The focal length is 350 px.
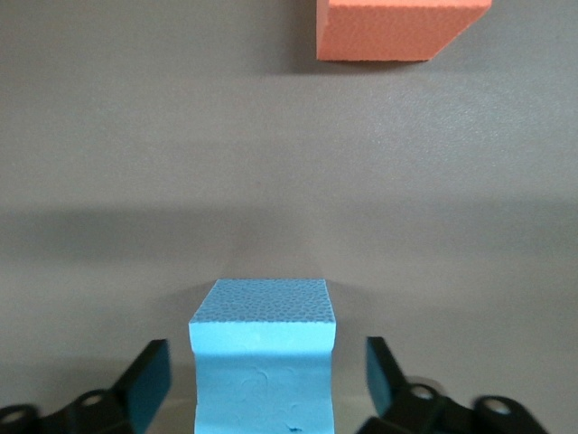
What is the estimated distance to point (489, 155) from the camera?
188 mm

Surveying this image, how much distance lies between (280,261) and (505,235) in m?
0.126

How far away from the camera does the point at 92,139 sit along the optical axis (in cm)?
18.7

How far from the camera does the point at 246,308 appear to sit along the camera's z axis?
149mm

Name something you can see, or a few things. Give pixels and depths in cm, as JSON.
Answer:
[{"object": "light blue block", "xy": [262, 362], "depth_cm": 13.8}]

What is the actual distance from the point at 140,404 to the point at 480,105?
0.681ft

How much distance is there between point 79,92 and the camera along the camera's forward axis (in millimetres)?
184

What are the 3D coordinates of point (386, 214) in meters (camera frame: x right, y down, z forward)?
(0.052, -0.002, 0.191)

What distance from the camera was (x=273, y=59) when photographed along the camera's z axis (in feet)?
0.594

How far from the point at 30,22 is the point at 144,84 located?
0.065m

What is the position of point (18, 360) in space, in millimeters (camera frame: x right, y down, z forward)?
(-159, 83, 202)

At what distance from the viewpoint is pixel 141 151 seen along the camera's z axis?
18.8 cm

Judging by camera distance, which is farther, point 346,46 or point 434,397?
point 346,46

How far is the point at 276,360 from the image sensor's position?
138mm

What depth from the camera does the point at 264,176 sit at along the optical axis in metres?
0.189

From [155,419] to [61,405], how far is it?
0.186 ft

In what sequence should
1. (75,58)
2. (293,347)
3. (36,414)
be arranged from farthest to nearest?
1. (75,58)
2. (293,347)
3. (36,414)

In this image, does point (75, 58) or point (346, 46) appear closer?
point (346, 46)
